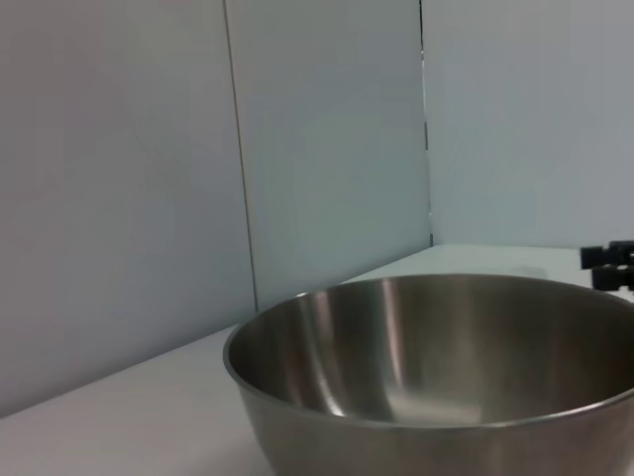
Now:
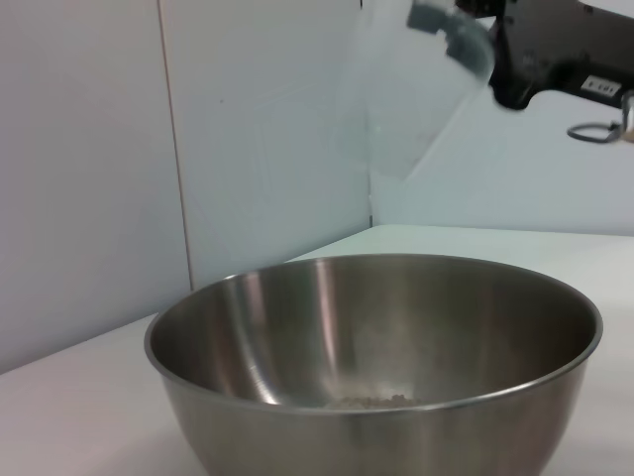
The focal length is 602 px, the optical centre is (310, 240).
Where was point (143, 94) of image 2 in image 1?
[215, 121]
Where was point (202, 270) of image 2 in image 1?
[264, 289]
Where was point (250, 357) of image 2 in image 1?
[320, 372]
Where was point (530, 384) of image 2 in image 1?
[601, 404]
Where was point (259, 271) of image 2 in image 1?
[326, 290]
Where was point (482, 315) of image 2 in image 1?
[551, 336]
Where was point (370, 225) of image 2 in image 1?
[431, 244]
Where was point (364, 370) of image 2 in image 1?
[430, 388]
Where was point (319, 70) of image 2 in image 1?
[381, 93]
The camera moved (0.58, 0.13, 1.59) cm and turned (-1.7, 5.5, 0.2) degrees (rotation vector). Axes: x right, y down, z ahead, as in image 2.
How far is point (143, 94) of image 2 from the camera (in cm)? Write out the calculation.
Match in image 1: (215, 121)
Lens distortion: small
Corrected for the turn = (215, 121) rotated by (1.7, -5.5, -0.2) degrees = (153, 100)
Parallax in x = 153 − 143 = 10 px
Pixels from centre = 153 − 310 = -157 px
Depth = (focal length × move right − pixels from centre × move ahead) ÷ parallax = (602 × 0.58 − (-157) × 1.59) ÷ 10 = (349.16 − (-249.63)) ÷ 10 = 598.79 ÷ 10 = 59.9 cm
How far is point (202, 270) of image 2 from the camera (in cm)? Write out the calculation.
Match in image 1: (264, 289)
Lens distortion: small
Corrected for the turn = (264, 289) rotated by (1.7, -5.5, -0.2) degrees = (206, 272)
Parallax in x = 206 − 202 = 4 px, too small to triangulate
Depth ≈ 68.6 cm
